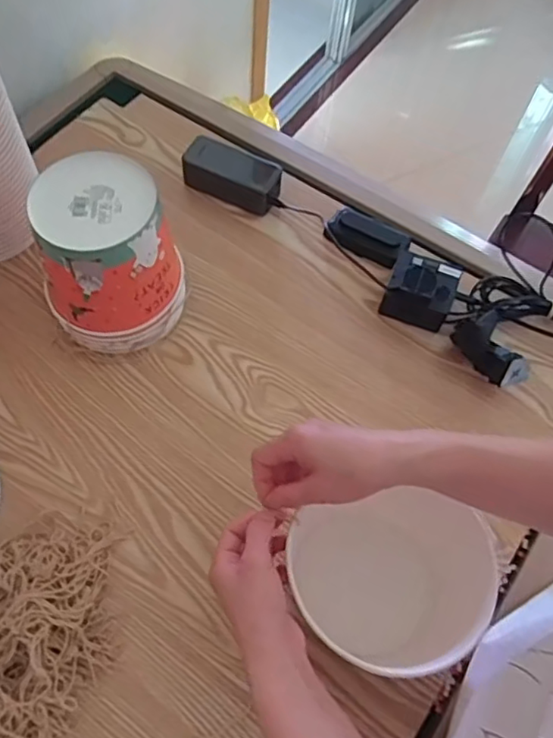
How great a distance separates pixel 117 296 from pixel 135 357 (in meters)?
0.107

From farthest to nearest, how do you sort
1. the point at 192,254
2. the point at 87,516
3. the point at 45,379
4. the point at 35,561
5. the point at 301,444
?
the point at 192,254
the point at 45,379
the point at 87,516
the point at 35,561
the point at 301,444

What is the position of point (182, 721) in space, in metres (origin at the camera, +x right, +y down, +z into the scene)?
(-0.086, 0.318, 0.538)

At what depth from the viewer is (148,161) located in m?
0.849

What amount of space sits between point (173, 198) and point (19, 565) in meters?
0.511

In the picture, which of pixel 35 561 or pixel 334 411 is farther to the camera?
pixel 334 411

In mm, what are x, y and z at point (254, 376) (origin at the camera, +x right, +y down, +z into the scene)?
(-28, 9, 702)

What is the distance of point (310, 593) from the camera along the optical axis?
61.1 cm

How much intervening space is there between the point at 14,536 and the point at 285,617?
0.315 metres

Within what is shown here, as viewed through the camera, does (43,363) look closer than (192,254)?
Yes

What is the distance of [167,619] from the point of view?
1.890 ft

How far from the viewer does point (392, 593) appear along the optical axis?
608 mm

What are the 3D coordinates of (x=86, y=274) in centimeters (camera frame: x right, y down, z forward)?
(-19.0, -9.4, 57.9)

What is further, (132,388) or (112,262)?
(132,388)

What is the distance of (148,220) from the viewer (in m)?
0.580

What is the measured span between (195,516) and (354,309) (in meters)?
0.319

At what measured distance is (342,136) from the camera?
2232 millimetres

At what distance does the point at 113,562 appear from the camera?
59.0 centimetres

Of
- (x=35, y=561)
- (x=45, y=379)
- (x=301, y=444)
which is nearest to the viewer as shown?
(x=301, y=444)

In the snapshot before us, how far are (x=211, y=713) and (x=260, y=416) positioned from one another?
0.295 meters

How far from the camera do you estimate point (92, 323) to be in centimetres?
64.6

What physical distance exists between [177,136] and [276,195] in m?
0.196

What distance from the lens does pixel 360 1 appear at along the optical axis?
2.198 metres
